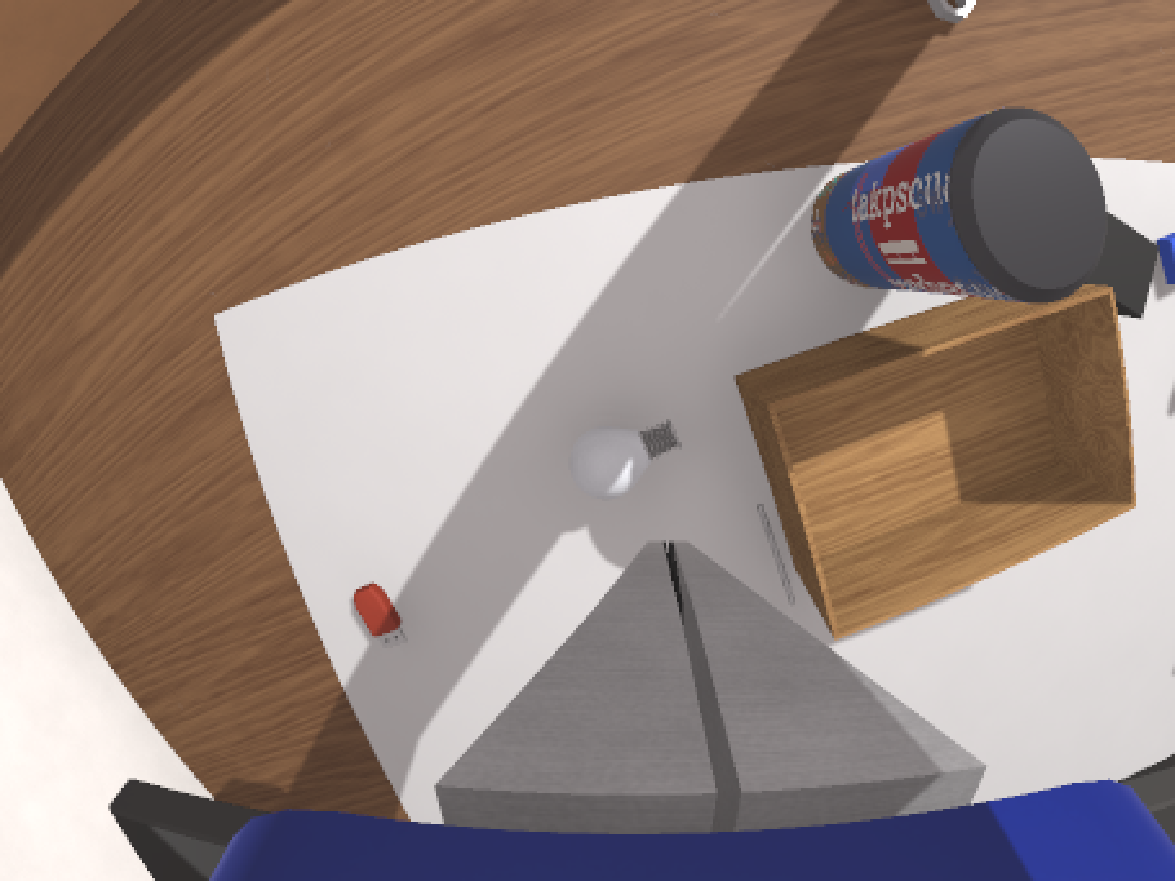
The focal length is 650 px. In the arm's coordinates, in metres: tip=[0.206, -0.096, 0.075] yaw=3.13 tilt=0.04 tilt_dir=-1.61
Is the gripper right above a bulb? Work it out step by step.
Bulb: at (615, 458)
Spot straight below the gripper: (643, 409)
Error right in the image: about -0.012 m
Error up in the image: about -0.014 m
Image right, in the arm's axes = (cos(yaw), sin(yaw)) = (cos(3.13), sin(3.13)) = (-1.000, 0.012)
Image up, in the arm's axes = (-sin(yaw), cos(yaw)) = (-0.012, -1.000)
Move = error right * image right + error up * image up = -0.012 * (-1.000, 0.012) + (-0.014) * (-0.012, -1.000) = (0.012, 0.014) m
New position = tip + move = (0.206, -0.096) + (0.012, 0.014) = (0.218, -0.082) m
Distance to move = sqrt(0.012^2 + 0.014^2) = 0.018 m
Lined up (within 0.02 m)? 0.018 < 0.02, so yes
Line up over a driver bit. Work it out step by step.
Driver bit: at (776, 554)
Spot straight below the gripper: (643, 409)
Error right in the image: about 0.065 m
Error up in the image: about -0.067 m
Image right, in the arm's axes = (cos(yaw), sin(yaw)) = (cos(3.13), sin(3.13)) = (-1.000, 0.012)
Image up, in the arm's axes = (-sin(yaw), cos(yaw)) = (-0.012, -1.000)
Move = error right * image right + error up * image up = 0.065 * (-1.000, 0.012) + (-0.067) * (-0.012, -1.000) = (-0.064, 0.068) m
New position = tip + move = (0.206, -0.096) + (-0.064, 0.068) = (0.142, -0.028) m
Distance to move = sqrt((-0.064)^2 + 0.068^2) = 0.093 m
Lined up already (within 0.02 m)? 0.093 >= 0.02, so no
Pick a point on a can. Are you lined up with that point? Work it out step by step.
Can: at (969, 213)
Spot straight below the gripper: (643, 409)
Error right in the image: about 0.073 m
Error up in the image: about 0.079 m
Image right, in the arm's axes = (cos(yaw), sin(yaw)) = (cos(3.13), sin(3.13)) = (-1.000, 0.012)
Image up, in the arm's axes = (-sin(yaw), cos(yaw)) = (-0.012, -1.000)
Move = error right * image right + error up * image up = 0.073 * (-1.000, 0.012) + 0.079 * (-0.012, -1.000) = (-0.074, -0.078) m
New position = tip + move = (0.206, -0.096) + (-0.074, -0.078) = (0.132, -0.174) m
Distance to move = sqrt((-0.074)^2 + (-0.078)^2) = 0.108 m
Lined up (within 0.02 m)? 0.108 >= 0.02, so no
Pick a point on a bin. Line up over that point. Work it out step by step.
Bin: at (943, 448)
Spot straight below the gripper: (643, 409)
Error right in the image: about 0.145 m
Error up in the image: about -0.012 m
Image right, in the arm's axes = (cos(yaw), sin(yaw)) = (cos(3.13), sin(3.13)) = (-1.000, 0.012)
Image up, in the arm's axes = (-sin(yaw), cos(yaw)) = (-0.012, -1.000)
Move = error right * image right + error up * image up = 0.145 * (-1.000, 0.012) + (-0.012) * (-0.012, -1.000) = (-0.145, 0.014) m
New position = tip + move = (0.206, -0.096) + (-0.145, 0.014) = (0.061, -0.082) m
Distance to move = sqrt((-0.145)^2 + 0.014^2) = 0.146 m
Lined up already (within 0.02 m)? 0.146 >= 0.02, so no
